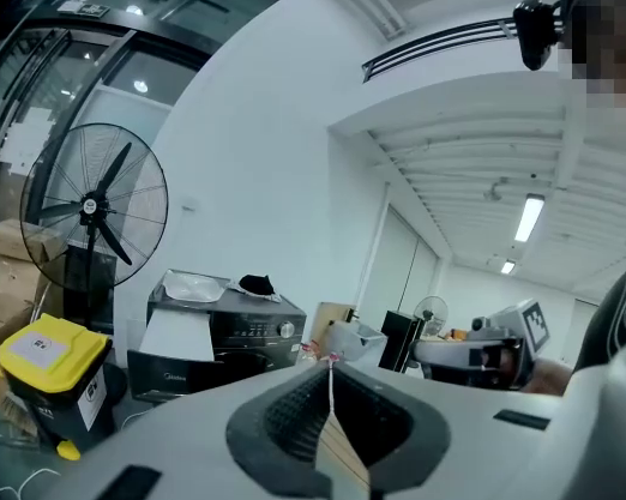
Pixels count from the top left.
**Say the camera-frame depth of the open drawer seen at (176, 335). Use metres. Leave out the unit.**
0.394

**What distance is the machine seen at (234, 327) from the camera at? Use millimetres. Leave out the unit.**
561

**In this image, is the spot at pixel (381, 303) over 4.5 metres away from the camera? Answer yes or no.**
No

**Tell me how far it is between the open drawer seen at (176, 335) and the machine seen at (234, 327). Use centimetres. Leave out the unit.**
19.9

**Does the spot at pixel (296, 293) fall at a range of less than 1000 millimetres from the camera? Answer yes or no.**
No

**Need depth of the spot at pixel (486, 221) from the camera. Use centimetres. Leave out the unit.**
218.1

